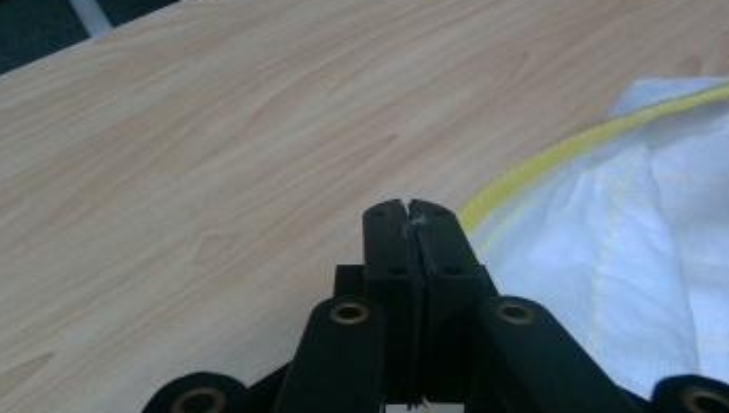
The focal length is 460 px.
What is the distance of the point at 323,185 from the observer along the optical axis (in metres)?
0.216

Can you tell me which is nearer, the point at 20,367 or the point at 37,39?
the point at 20,367

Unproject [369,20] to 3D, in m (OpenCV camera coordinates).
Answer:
(0.003, -0.116, 0.290)

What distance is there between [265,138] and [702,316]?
203 millimetres

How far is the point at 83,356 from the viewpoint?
0.566 ft

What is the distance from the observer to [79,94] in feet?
0.856

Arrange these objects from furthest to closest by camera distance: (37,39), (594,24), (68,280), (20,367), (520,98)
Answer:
(37,39) > (594,24) > (520,98) > (68,280) > (20,367)

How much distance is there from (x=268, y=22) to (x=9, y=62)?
1.400 m

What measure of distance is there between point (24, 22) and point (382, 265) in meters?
1.771

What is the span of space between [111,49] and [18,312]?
17.3cm

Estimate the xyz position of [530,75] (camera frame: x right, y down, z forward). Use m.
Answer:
(0.091, -0.072, 0.254)

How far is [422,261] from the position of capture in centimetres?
8.8

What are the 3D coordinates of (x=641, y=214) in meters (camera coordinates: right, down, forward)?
(0.118, 0.004, 0.195)

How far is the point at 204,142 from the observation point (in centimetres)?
23.5

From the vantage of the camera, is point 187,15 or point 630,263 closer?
point 630,263

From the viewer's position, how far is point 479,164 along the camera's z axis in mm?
219

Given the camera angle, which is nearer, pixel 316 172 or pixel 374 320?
pixel 374 320

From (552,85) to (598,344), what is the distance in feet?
0.466

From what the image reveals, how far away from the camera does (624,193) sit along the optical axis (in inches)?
7.91

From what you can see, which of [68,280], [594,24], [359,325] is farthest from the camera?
[594,24]

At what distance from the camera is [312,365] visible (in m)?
0.062

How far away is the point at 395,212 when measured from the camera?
0.371 ft

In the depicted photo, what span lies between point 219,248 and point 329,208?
51mm
